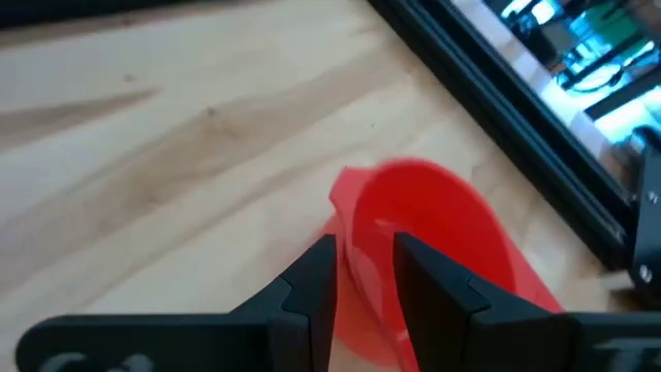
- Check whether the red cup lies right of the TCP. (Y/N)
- Y
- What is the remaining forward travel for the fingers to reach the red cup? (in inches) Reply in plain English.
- The remaining forward travel before the fingers are even with the red cup is 1.6 inches.
